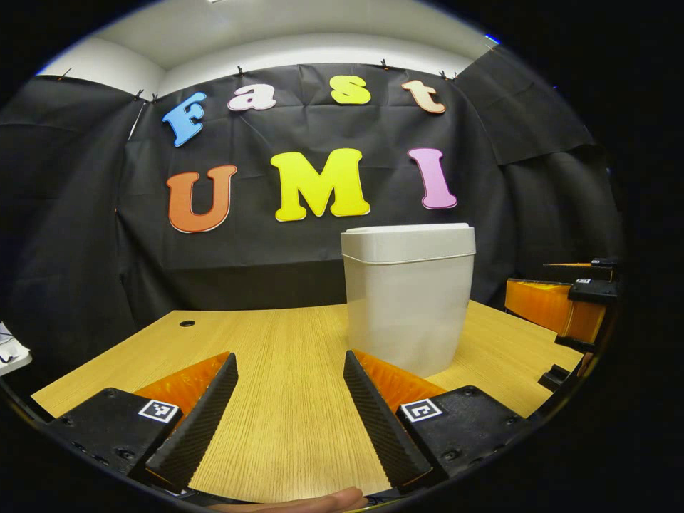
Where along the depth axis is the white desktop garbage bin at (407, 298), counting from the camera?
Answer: 28.5 cm
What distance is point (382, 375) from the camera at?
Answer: 11.2 cm
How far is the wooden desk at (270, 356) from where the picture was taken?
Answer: 40.6 cm
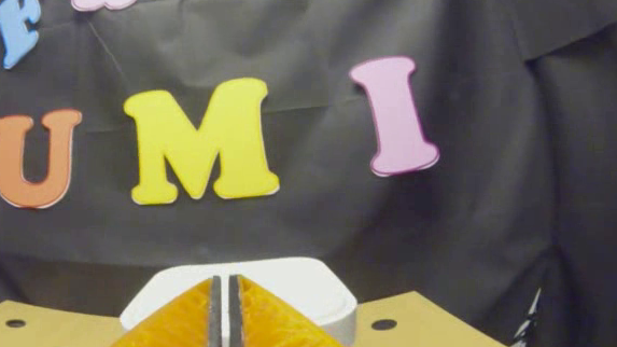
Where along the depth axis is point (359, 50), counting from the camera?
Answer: 78.7 cm
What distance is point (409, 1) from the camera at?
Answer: 77.7 cm
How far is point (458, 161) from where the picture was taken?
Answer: 79.3 cm
